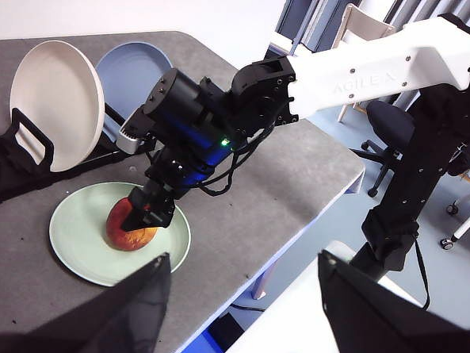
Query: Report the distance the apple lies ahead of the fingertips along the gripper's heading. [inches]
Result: roughly 13.5 inches
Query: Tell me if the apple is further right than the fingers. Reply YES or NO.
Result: NO
